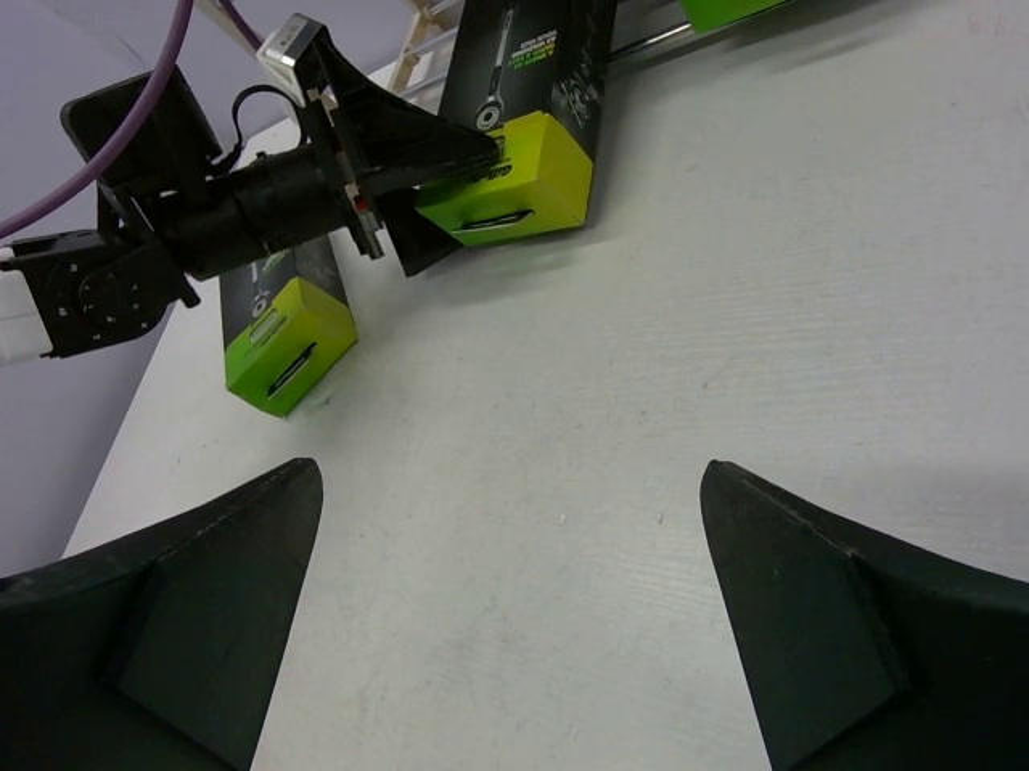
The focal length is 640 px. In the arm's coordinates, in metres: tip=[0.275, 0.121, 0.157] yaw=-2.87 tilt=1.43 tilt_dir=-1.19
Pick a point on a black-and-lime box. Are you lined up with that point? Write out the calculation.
Black-and-lime box: pixel (526, 73)
Going straight down, the gripper lands at: (740, 584)
Offset right in the picture ≈ -0.054 m
Offset up in the picture ≈ 0.303 m
Picture right, in the arm's axes = (cos(yaw), sin(yaw)) = (cos(-2.87), sin(-2.87)) = (-0.963, -0.268)
Picture up, in the arm's axes = (-sin(yaw), cos(yaw)) = (0.268, -0.963)
Move = offset right × picture right + offset up × picture up = -0.054 × (-0.963, -0.268) + 0.303 × (0.268, -0.963) = (0.133, -0.277) m
New position = tip + move = (0.275, 0.121) + (0.133, -0.277) = (0.408, -0.156) m
Distance to move = √(0.133² + (-0.277)²) = 0.307 m
Lined up (within 0.02 m)? 0.307 ≥ 0.02, so no
